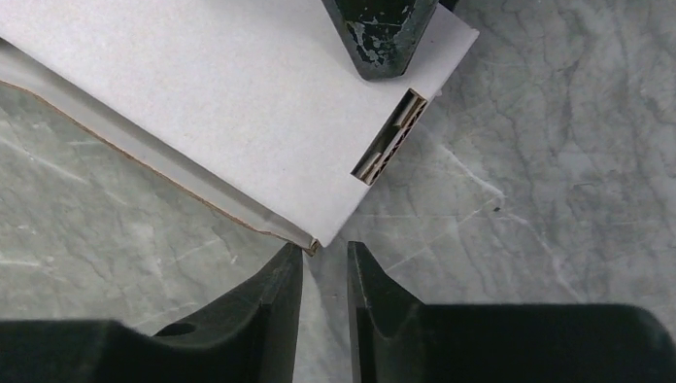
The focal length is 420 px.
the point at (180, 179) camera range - 14 cm
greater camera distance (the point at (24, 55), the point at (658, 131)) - the point at (658, 131)
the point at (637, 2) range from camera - 14 cm
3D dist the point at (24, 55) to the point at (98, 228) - 6 cm
